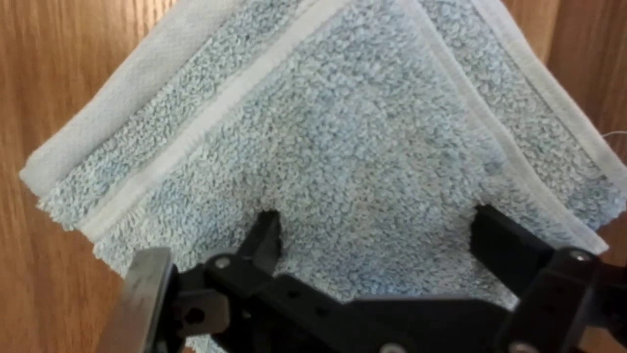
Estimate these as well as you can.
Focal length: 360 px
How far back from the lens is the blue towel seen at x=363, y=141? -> In camera coordinates, the blue towel seen at x=363, y=141 has a depth of 143mm.
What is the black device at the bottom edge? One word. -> Gripper
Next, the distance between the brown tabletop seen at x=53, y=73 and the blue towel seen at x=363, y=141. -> The brown tabletop seen at x=53, y=73 and the blue towel seen at x=363, y=141 are 125mm apart.
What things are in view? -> A folded towel, a wooden surface, a thread and a black gripper
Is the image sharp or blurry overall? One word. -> Blurry
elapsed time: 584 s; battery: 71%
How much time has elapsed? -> The elapsed time is 584 s.
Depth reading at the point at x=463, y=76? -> The photo places the point at x=463, y=76 at a depth of 139mm.
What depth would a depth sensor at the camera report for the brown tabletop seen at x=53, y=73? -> The brown tabletop seen at x=53, y=73 is at a depth of 141mm.
